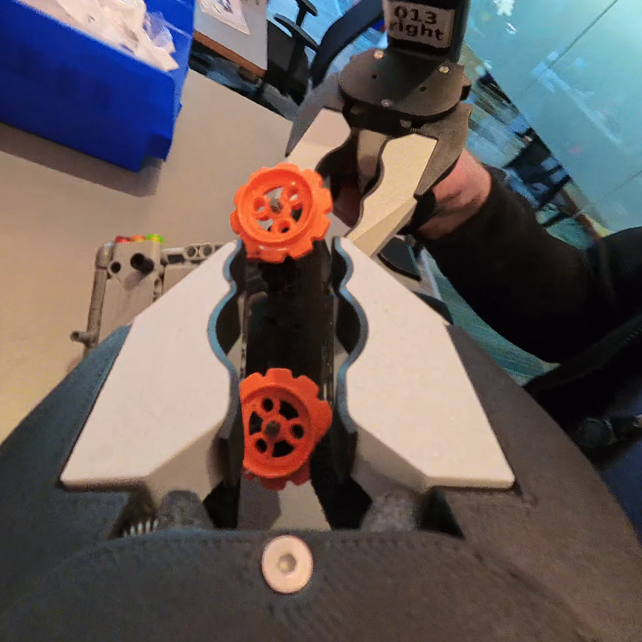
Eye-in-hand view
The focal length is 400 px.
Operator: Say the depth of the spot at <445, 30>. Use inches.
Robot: 8.2
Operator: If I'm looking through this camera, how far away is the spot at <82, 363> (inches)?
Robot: 3.2
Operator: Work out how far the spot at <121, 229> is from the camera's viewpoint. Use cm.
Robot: 29.6
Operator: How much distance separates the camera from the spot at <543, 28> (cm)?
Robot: 307.9
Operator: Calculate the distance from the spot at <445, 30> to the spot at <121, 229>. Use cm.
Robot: 25.4
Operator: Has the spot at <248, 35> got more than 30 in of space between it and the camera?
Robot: yes
